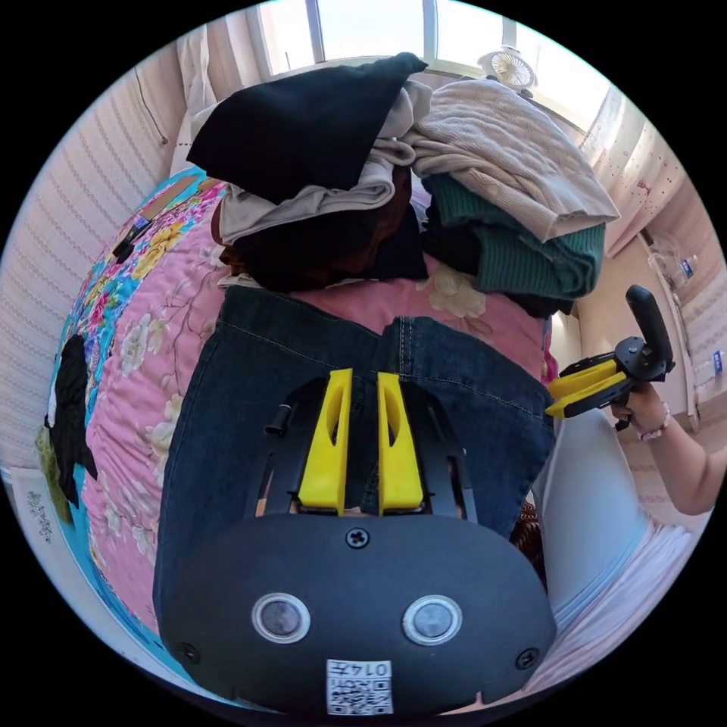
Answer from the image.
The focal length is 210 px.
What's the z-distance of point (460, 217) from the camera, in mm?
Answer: Point (460, 217) sits about 259 millimeters away.
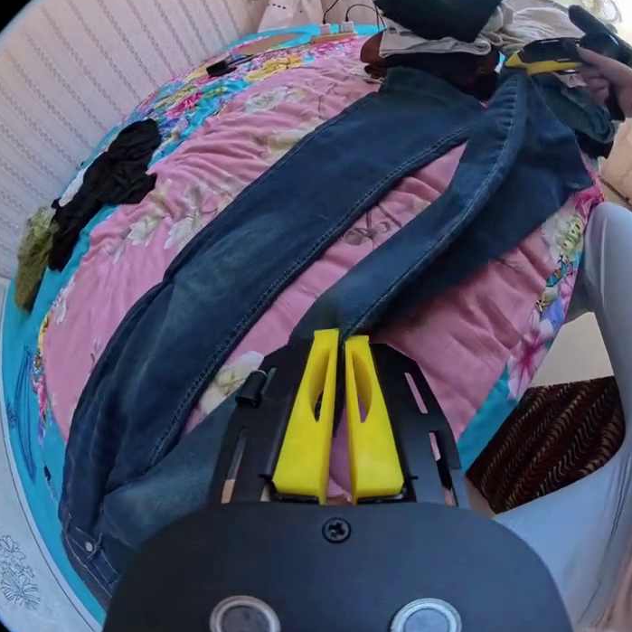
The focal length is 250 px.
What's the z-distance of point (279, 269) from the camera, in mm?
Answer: Point (279, 269) sits about 374 millimeters away.
